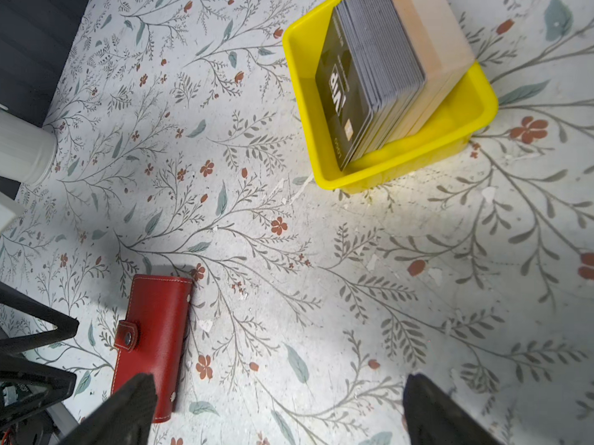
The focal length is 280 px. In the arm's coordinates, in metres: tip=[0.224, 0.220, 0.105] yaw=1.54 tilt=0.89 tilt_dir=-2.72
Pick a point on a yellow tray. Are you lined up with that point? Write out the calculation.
Yellow tray: pixel (465, 113)
Going straight down, the gripper lands at: (355, 363)
Gap right in the picture ≈ 0.077 m
Gap up in the picture ≈ 0.126 m
Picture right, in the arm's axes = (cos(yaw), sin(yaw)) = (cos(1.54), sin(1.54)) = (0.031, 1.000)
Picture up, in the arm's axes = (-sin(yaw), cos(yaw)) = (-1.000, 0.031)
Move = gap right × picture right + gap up × picture up = 0.077 × (0.031, 1.000) + 0.126 × (-1.000, 0.031) = (-0.124, 0.081) m
Target = tip + move = (0.224, 0.220) + (-0.124, 0.081) = (0.100, 0.301) m
Distance to move = √((-0.124)² + 0.081²) = 0.148 m
Lined up (within 0.02 m)? 0.148 ≥ 0.02, so no
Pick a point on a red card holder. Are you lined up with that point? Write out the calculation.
Red card holder: pixel (148, 338)
Going straight down, the gripper lands at: (355, 363)
Gap right in the picture ≈ -0.162 m
Gap up in the picture ≈ 0.010 m
Picture right, in the arm's axes = (cos(yaw), sin(yaw)) = (cos(1.54), sin(1.54)) = (0.031, 1.000)
Picture up, in the arm's axes = (-sin(yaw), cos(yaw)) = (-1.000, 0.031)
Move = gap right × picture right + gap up × picture up = -0.162 × (0.031, 1.000) + 0.010 × (-1.000, 0.031) = (-0.015, -0.162) m
Target = tip + move = (0.224, 0.220) + (-0.015, -0.162) = (0.209, 0.058) m
Distance to move = √((-0.015)² + (-0.162)²) = 0.163 m
Lined up (within 0.02 m)? 0.163 ≥ 0.02, so no
